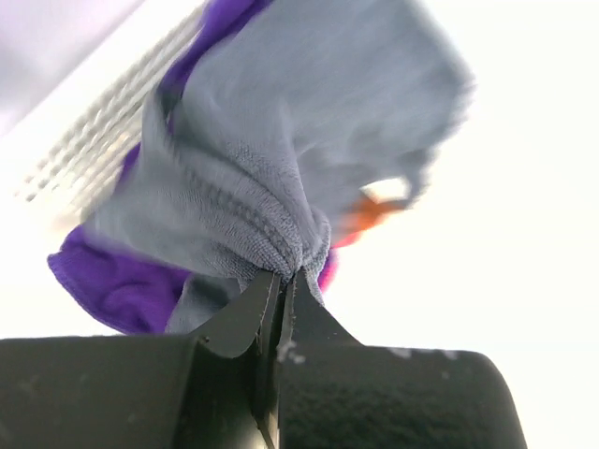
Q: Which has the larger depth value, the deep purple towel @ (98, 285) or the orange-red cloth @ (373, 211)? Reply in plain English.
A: The orange-red cloth lies farther out.
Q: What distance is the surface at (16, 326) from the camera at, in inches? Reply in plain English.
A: Depth: 11.4 inches.
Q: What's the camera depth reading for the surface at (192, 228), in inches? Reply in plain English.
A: The camera is 6.3 inches from the surface at (192, 228).
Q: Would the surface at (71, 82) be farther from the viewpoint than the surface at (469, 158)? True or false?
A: false
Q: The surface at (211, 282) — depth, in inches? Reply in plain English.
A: Around 6.8 inches.
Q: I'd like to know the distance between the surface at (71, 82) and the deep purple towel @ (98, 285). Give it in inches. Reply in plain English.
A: It comes to 4.9 inches.
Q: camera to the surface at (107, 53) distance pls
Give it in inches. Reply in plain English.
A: I'd say 8.1 inches.
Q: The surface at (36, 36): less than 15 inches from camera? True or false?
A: true
